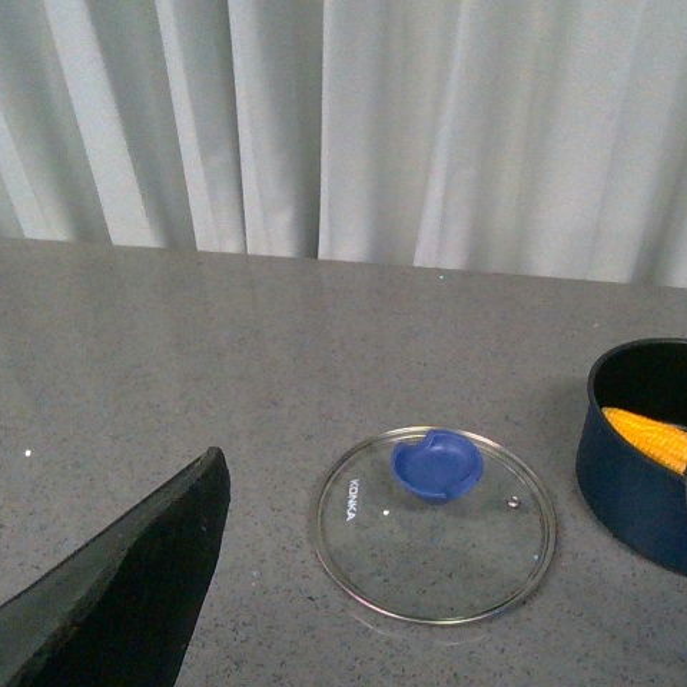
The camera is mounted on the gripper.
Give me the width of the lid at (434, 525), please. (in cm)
The real width of the lid at (434, 525) is roughly 16.6 cm.
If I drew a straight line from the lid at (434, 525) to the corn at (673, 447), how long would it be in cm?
Going straight from the lid at (434, 525) to the corn at (673, 447) covers 17.1 cm.
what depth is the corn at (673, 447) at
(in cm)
The depth of the corn at (673, 447) is 38.5 cm.
